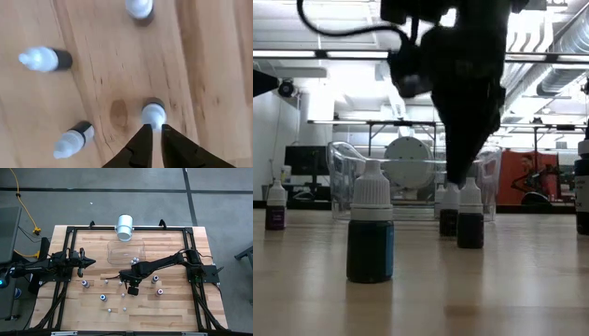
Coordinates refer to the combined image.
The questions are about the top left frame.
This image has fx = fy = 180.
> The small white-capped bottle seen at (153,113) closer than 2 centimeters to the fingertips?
No.
